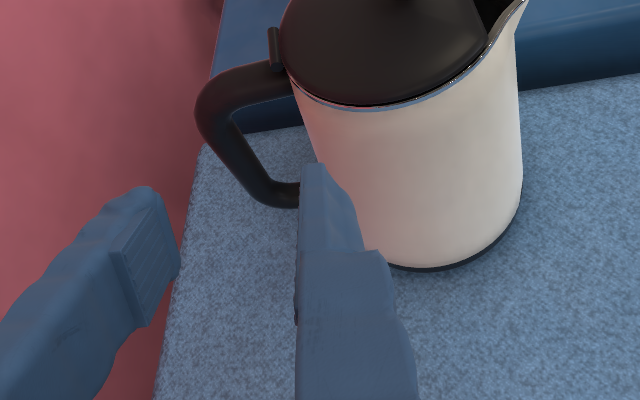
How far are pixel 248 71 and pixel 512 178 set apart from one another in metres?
0.191

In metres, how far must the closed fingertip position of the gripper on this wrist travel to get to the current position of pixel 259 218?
0.265

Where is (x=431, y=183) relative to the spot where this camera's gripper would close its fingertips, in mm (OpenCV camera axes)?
(71, -11, 79)

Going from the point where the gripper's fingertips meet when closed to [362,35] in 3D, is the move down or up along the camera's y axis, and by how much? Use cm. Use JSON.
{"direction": "up", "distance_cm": 8.3}

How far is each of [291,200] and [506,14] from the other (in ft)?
0.714

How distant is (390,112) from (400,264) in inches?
6.90

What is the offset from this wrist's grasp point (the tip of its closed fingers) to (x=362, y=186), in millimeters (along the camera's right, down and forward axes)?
(32, -10, 95)

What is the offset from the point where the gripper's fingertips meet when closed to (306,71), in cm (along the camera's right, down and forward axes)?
(-0.1, -6.7, 4.3)

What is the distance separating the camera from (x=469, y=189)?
0.945 feet

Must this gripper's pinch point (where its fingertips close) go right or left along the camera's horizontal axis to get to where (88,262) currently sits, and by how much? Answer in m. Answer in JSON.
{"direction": "left", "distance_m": 0.063}

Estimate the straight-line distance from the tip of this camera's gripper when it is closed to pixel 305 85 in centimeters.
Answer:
7.3

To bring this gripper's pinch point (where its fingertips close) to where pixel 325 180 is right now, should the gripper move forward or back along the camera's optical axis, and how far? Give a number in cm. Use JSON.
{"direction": "back", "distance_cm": 2.5}

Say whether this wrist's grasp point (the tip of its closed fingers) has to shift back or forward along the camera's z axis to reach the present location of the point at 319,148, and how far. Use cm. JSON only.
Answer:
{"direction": "forward", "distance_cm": 9.6}

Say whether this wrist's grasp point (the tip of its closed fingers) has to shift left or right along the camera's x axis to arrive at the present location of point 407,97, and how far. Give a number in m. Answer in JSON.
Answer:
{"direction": "right", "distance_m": 0.047}

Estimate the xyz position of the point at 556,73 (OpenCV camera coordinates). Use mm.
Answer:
(228, -122, 450)

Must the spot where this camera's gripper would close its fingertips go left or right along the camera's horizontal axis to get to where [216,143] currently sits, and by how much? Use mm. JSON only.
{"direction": "left", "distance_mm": 62}

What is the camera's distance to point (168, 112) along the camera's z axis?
0.838 metres

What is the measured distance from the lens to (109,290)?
145 millimetres

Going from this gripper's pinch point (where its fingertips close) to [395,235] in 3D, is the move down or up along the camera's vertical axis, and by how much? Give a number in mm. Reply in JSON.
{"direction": "down", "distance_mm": 23}

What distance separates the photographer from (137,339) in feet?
2.298
